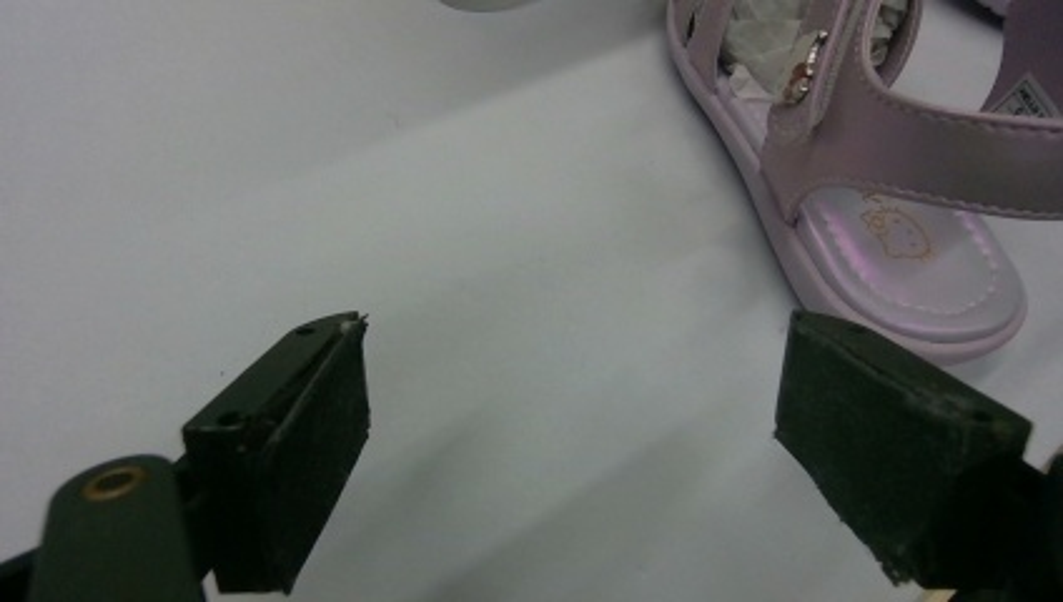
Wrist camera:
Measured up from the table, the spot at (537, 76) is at 0 inches.
